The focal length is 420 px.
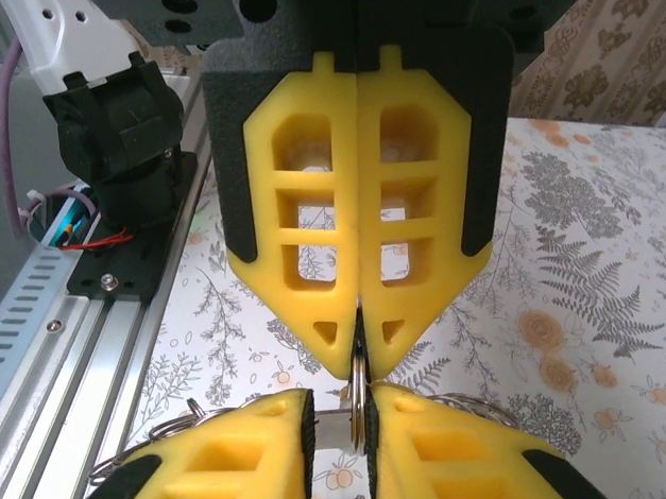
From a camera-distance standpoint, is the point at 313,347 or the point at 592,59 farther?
the point at 592,59

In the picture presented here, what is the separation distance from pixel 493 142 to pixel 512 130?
57.0cm

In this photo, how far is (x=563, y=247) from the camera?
1.405ft

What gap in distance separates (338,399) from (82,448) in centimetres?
17.3

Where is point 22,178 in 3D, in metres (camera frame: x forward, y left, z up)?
(0.436, 0.329, 0.075)

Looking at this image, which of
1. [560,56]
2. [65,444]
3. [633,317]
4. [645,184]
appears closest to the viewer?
[65,444]

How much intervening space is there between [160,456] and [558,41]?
0.727 metres

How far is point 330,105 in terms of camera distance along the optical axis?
7.0cm

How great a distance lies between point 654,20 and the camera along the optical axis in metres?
0.579

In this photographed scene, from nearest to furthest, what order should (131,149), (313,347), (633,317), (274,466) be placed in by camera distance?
(274,466) → (313,347) → (131,149) → (633,317)

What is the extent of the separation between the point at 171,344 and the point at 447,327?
22.6 centimetres

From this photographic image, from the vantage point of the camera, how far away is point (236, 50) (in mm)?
68

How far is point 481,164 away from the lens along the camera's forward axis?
0.241 ft

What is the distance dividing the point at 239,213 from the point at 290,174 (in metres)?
0.012

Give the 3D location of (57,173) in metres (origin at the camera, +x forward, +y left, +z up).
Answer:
(0.445, 0.298, 0.082)

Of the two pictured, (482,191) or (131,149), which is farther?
(131,149)

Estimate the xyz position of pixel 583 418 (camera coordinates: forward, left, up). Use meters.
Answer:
(0.308, -0.189, -0.127)

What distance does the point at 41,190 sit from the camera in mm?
426

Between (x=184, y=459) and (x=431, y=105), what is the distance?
0.069 m

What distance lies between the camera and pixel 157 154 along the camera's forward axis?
33.4 cm

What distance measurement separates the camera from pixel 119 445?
0.273 metres

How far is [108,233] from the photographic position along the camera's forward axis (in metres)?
0.381

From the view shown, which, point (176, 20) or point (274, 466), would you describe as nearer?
point (274, 466)
